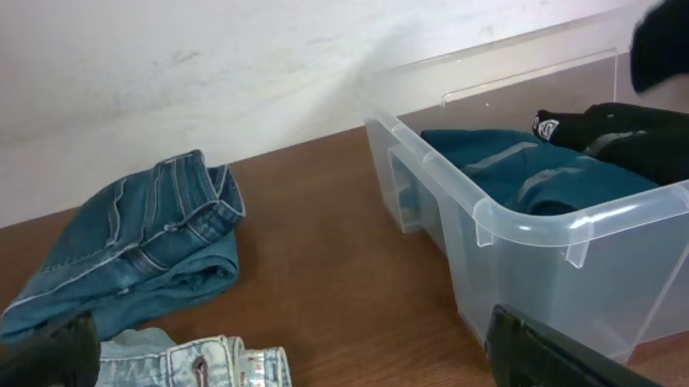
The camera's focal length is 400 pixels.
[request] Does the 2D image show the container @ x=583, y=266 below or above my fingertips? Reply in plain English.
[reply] The container @ x=583, y=266 appears above the fingertips in the 2D image.
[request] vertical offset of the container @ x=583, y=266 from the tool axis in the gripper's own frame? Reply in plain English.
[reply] Shift 0.041 metres down.
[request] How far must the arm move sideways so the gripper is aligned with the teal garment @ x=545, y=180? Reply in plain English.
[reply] From here, 0.171 metres to the right.
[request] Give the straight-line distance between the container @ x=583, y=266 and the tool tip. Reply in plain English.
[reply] It's 0.159 metres.
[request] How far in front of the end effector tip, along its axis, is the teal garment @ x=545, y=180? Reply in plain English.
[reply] It's 0.176 metres.
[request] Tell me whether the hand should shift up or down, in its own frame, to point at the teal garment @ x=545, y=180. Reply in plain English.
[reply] It's down.
